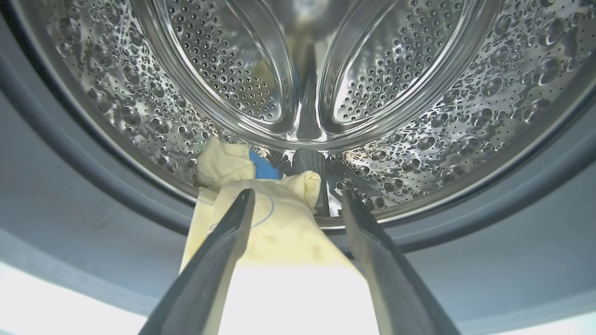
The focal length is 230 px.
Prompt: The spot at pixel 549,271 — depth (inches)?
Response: about 4.5 inches

